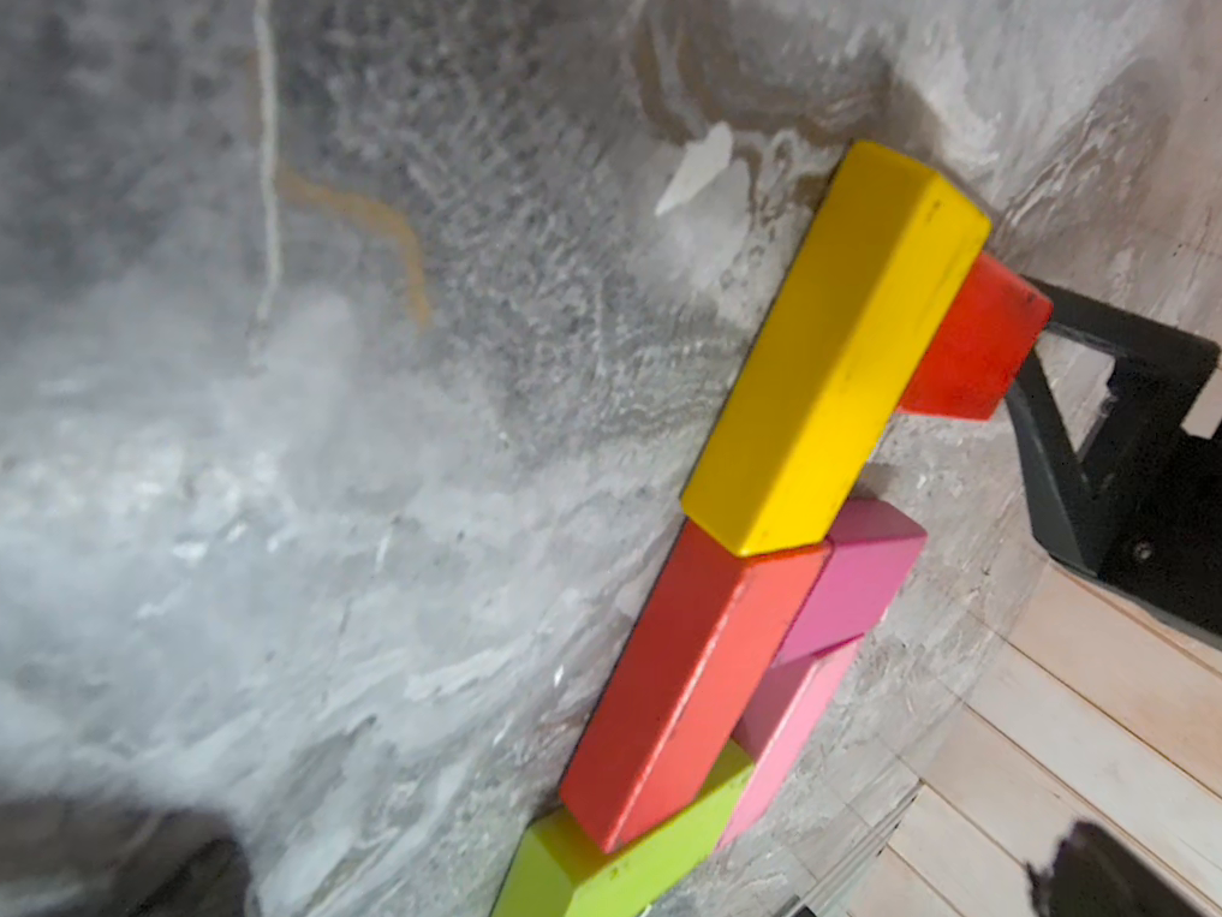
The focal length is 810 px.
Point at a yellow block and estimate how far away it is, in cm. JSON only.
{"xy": [894, 242], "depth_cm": 11.2}
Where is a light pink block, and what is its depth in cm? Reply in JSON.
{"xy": [790, 702], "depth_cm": 18.6}
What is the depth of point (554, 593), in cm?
11.7
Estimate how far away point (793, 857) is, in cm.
38.7
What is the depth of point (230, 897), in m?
0.085
